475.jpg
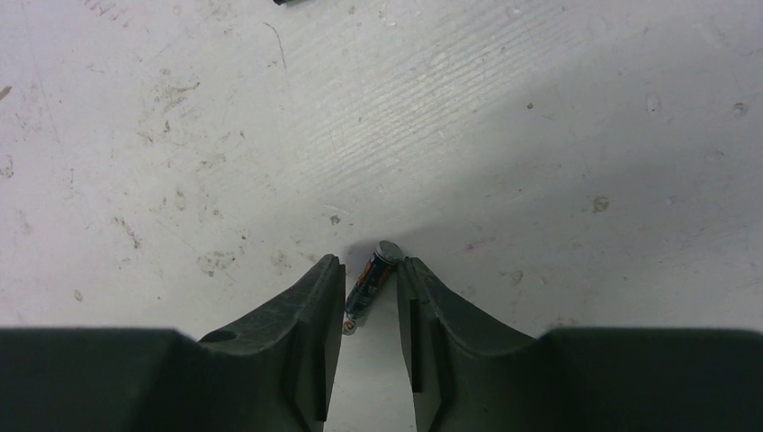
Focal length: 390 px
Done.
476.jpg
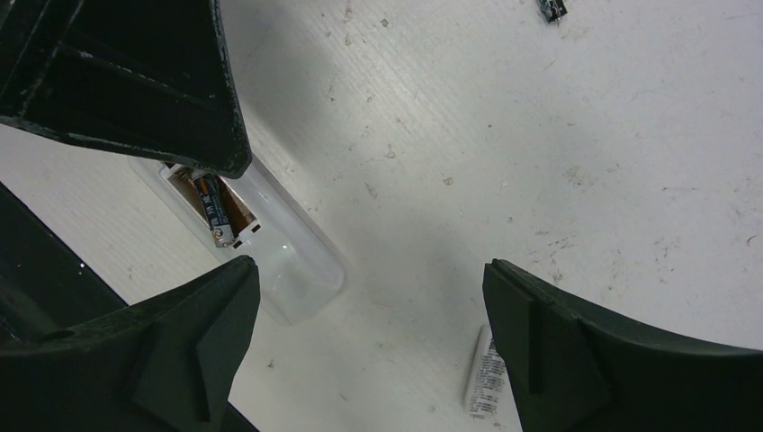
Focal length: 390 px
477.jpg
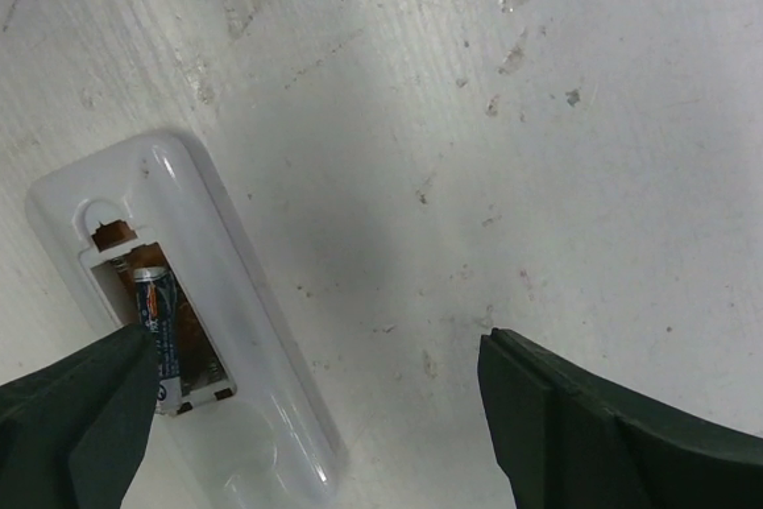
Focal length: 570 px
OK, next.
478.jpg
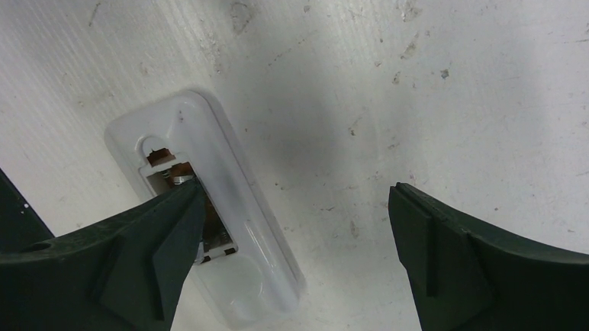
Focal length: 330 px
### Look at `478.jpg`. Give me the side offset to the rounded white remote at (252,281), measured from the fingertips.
Left by 0.022 metres

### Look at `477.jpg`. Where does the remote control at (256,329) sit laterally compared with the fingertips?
Left by 0.018 metres

